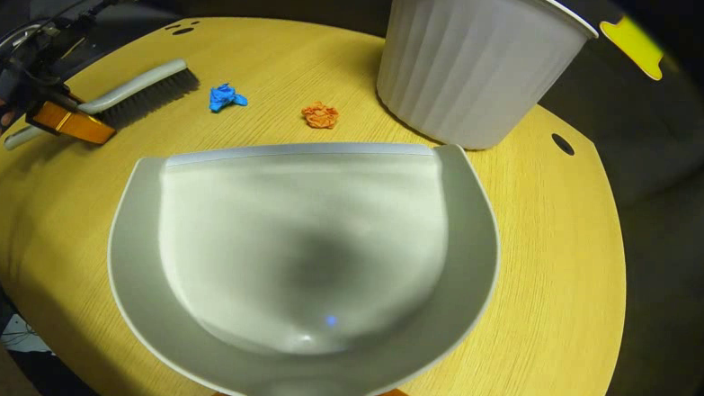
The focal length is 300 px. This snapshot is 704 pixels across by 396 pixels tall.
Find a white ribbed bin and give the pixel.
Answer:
(471, 49)

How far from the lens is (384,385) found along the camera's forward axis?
93 millimetres

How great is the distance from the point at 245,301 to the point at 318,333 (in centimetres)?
4.6

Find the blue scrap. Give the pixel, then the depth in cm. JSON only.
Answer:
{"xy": [222, 97], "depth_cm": 30.0}

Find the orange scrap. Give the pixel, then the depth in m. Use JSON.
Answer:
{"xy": [319, 114], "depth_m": 0.300}

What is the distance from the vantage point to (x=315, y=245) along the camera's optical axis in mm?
160

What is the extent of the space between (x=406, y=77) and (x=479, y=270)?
0.231 metres

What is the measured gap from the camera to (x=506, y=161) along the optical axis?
1.074 ft

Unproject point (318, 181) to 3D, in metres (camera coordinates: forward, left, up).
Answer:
(0.172, 0.020, 0.012)

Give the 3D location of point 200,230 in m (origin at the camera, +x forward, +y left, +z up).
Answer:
(0.154, 0.091, -0.020)

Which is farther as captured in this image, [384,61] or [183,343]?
[384,61]

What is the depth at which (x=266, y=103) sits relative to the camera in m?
0.324

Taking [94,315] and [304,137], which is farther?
[304,137]

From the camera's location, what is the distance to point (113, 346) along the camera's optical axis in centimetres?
14.2

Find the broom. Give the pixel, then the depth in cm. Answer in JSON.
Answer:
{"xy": [138, 92], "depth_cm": 26.8}

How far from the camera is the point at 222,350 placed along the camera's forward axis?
0.116 meters

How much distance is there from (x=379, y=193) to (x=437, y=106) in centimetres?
16.6

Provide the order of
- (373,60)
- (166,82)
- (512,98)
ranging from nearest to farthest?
(512,98) < (166,82) < (373,60)

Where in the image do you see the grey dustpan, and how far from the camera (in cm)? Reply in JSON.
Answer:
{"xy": [305, 247], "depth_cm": 15.9}

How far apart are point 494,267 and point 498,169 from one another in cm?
23.7

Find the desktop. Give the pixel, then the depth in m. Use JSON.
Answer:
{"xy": [539, 274], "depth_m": 0.244}

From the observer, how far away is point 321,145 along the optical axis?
0.173 m

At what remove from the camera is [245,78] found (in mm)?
352
